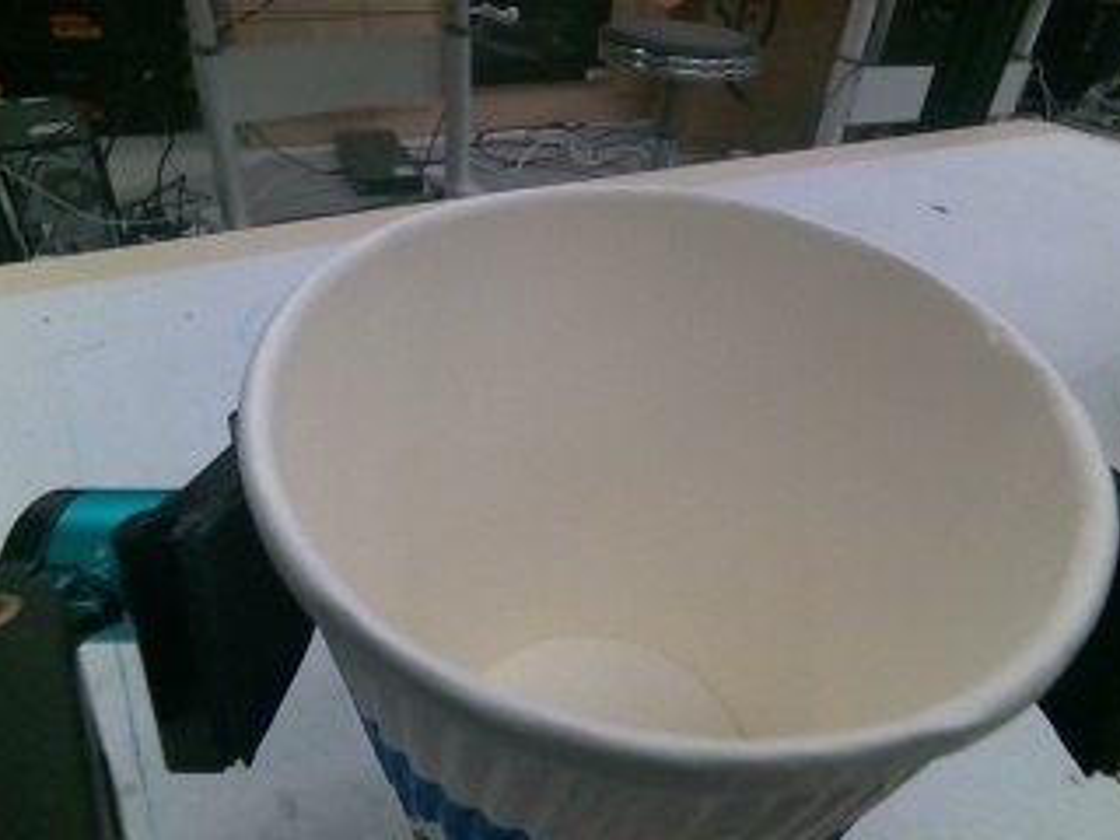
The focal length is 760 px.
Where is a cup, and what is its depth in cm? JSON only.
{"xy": [677, 474], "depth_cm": 11.4}
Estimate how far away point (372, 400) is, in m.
0.088
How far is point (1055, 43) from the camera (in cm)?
335.4
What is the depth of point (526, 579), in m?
0.126
